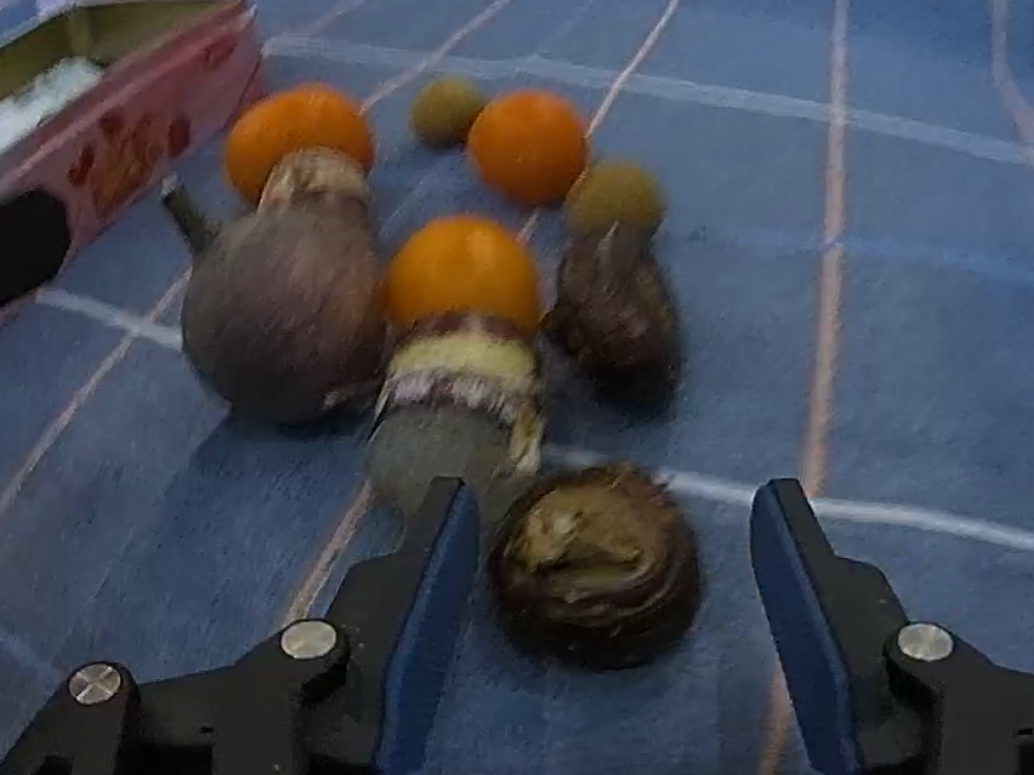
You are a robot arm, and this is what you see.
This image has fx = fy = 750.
<question>I need the width of the dark wrinkled fruit at (597, 571). Report lengths in mm.</question>
<answer>34 mm</answer>
<question>Depth estimate for the small yellow-brown round fruit at (617, 194), please. Report lengths in mm.</question>
<answer>199 mm</answer>
<question>please estimate depth for the dark wrinkled fruit at (597, 571)
Report lengths in mm.</question>
<answer>111 mm</answer>
<question>I want to know how far the dark wrinkled fruit at (597, 571) is from the small yellow-brown round fruit at (617, 194). Report lengths in mm.</question>
<answer>113 mm</answer>
